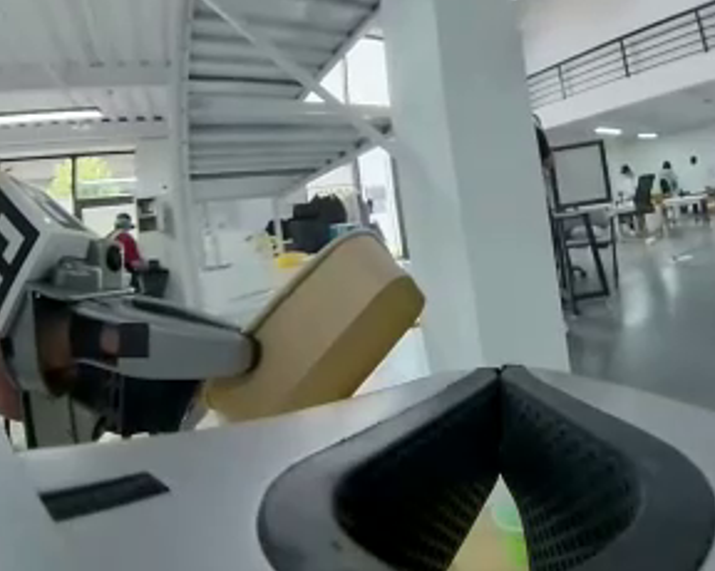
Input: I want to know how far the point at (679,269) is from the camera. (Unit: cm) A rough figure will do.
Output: 262cm
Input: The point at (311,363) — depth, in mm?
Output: 251mm
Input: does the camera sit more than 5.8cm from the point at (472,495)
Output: Yes
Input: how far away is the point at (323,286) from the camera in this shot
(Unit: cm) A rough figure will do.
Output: 26cm
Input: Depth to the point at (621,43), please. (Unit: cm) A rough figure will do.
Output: 426cm
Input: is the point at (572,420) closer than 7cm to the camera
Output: No
